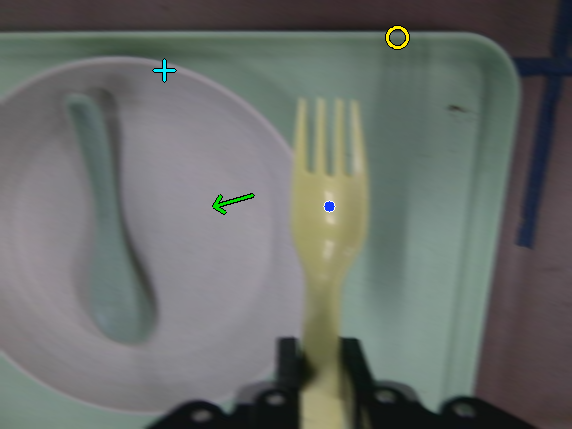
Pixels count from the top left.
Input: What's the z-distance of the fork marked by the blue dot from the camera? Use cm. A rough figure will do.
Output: 15 cm
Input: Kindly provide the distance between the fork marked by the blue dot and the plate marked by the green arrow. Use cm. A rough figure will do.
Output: 10 cm
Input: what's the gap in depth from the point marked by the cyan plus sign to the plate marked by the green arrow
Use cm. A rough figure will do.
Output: 4 cm
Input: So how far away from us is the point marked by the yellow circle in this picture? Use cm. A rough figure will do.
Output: 21 cm
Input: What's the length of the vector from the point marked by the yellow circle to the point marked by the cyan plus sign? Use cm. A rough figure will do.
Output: 12 cm
